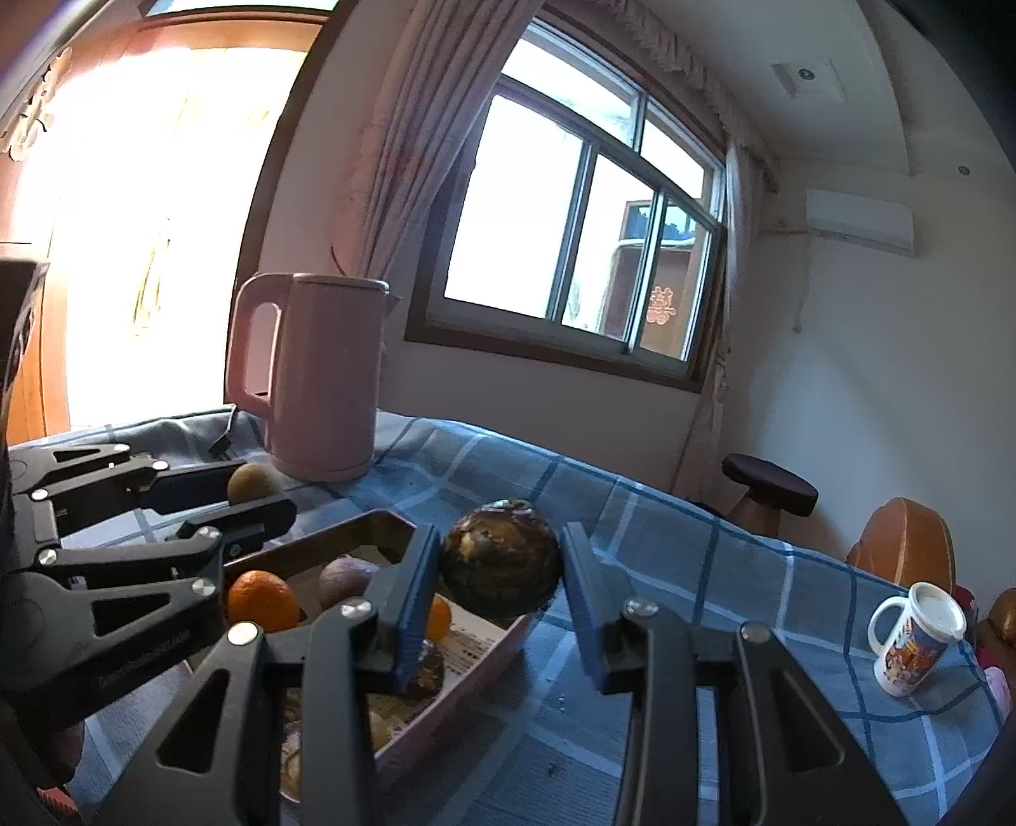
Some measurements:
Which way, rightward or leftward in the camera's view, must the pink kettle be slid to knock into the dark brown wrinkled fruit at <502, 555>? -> rightward
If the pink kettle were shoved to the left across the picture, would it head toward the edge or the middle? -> the edge
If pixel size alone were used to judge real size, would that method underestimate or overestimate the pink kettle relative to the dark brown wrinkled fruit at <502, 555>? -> underestimate
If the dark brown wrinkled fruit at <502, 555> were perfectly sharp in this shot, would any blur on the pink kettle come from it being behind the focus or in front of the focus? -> behind the focus
